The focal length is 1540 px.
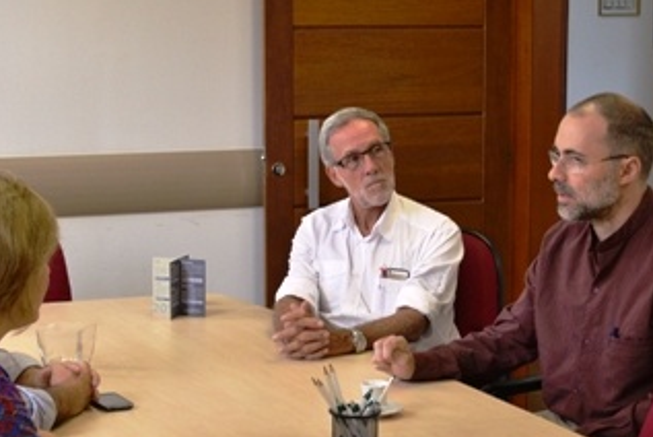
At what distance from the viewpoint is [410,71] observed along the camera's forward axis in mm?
6121

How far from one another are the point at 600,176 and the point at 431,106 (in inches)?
106

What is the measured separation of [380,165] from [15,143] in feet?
6.58

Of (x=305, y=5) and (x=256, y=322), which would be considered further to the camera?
(x=305, y=5)

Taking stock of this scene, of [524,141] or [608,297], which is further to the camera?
[524,141]

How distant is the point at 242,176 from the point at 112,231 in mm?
558

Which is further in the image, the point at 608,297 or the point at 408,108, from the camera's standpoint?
the point at 408,108

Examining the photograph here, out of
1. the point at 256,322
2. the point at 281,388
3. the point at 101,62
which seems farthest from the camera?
the point at 101,62

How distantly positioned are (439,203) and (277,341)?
258cm

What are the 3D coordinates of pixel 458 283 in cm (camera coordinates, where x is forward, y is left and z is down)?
(427, -37, 18)

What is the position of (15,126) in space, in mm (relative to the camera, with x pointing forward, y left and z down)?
(5795, 1171, -345)

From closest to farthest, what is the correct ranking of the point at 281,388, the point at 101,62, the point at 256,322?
the point at 281,388 < the point at 256,322 < the point at 101,62

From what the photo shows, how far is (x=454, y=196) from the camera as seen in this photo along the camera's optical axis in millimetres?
6238

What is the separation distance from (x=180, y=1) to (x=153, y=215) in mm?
840

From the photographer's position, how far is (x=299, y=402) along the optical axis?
323cm

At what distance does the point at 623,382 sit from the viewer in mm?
3422

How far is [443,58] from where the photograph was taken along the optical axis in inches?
243

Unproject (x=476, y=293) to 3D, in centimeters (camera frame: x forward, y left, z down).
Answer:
(427, -42, 21)

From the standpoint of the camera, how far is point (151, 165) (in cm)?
597

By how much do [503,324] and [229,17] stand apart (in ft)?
8.63

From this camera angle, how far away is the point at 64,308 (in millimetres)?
4439

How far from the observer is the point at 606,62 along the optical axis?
7.88 meters

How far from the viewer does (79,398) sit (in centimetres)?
319
